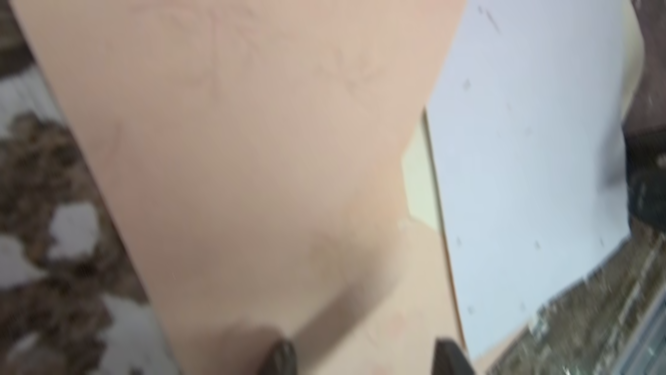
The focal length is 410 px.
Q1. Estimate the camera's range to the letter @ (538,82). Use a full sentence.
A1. The distance from the camera to the letter @ (538,82) is 0.130 m.

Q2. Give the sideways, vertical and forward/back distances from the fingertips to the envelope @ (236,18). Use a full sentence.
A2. To bring the fingertips to the envelope @ (236,18), the gripper must move 0.023 m to the left, 0.070 m up and 0.017 m forward.

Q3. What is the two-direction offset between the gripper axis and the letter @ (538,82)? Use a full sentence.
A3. In its own frame, the gripper should go toward the letter @ (538,82) by 0.058 m to the right and 0.042 m up.

